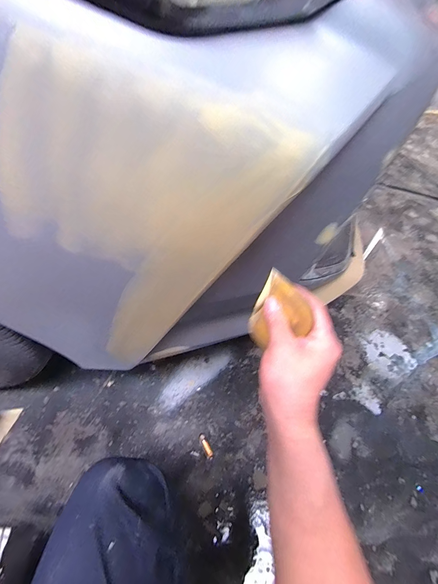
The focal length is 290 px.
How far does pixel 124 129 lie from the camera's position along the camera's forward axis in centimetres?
18.1

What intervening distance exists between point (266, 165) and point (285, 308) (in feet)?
0.461

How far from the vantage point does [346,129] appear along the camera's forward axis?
23.6 centimetres

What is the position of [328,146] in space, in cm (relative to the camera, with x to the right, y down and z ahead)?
(8.7, -11.5, 22.7)

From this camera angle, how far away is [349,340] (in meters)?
0.788

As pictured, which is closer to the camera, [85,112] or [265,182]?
[85,112]

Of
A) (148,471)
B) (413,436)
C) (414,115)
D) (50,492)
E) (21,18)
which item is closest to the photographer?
(21,18)

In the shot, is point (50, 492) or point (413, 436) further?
point (413, 436)

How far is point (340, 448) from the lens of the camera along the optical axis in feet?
2.098

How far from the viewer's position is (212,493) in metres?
0.589

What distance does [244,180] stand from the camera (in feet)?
0.722

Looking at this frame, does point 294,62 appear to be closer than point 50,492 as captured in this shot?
Yes

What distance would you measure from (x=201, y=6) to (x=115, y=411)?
702 millimetres

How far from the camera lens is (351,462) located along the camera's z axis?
2.053 ft

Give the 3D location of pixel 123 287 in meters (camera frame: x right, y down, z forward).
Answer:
(-0.098, -0.005, 0.291)

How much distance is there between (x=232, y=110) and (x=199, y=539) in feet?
2.280

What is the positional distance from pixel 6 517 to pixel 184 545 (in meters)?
0.346

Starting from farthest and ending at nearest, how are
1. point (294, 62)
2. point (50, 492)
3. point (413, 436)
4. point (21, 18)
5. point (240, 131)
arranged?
1. point (413, 436)
2. point (50, 492)
3. point (294, 62)
4. point (240, 131)
5. point (21, 18)

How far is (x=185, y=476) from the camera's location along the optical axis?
0.598 metres

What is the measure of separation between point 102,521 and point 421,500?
63.3 centimetres

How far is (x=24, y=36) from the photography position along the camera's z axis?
148 mm

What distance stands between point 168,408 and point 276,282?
50.5cm

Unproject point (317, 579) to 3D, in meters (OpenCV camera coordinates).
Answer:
(0.084, 0.245, 0.244)
